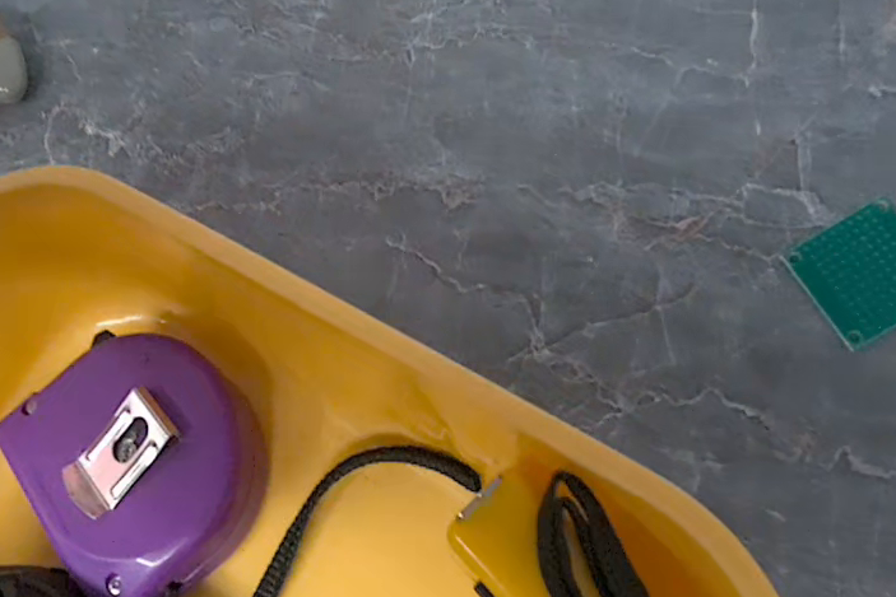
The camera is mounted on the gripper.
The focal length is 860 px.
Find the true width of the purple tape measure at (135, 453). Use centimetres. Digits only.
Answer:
6.4
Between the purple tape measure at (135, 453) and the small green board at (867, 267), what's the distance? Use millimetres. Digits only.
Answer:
203
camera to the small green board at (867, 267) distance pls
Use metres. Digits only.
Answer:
0.228
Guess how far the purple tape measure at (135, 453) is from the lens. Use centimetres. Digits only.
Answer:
24.1
